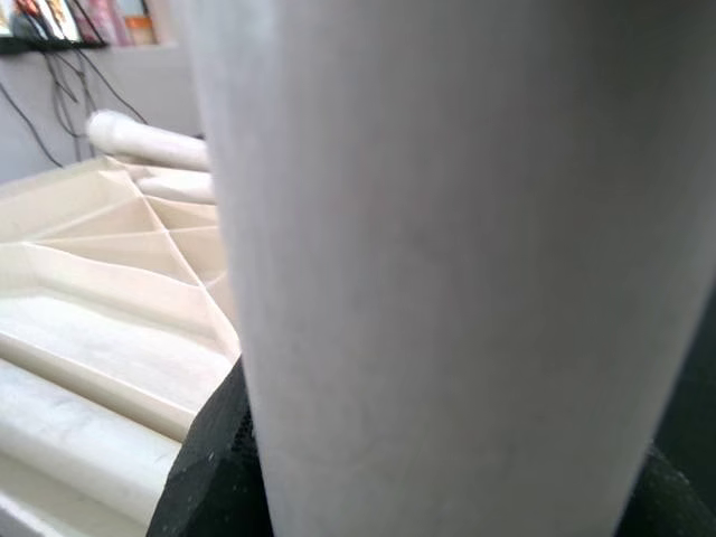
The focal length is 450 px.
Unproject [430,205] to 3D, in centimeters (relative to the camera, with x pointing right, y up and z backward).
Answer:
(0.7, 0.7, -4.5)

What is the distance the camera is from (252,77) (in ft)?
0.156

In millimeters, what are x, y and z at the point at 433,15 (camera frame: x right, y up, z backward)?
(7, 22, -39)

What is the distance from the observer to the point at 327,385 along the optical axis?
0.183ft

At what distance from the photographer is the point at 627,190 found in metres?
0.044

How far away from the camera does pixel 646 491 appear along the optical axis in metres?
0.063

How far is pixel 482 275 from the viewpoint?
47 mm

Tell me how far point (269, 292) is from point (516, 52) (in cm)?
3.7

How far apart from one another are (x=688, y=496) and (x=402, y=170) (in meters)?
0.059

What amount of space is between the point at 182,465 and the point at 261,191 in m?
0.039

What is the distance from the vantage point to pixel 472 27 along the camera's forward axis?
39 mm

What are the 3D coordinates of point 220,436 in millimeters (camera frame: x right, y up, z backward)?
(-19, -23, -63)

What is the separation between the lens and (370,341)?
52mm

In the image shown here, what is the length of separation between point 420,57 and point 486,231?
0.018m

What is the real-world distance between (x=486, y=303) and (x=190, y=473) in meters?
0.045

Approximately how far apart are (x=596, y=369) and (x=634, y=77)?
0.031 meters

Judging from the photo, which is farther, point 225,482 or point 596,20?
point 225,482

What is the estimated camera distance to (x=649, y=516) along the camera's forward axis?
6.1 cm

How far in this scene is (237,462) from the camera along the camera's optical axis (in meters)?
0.061
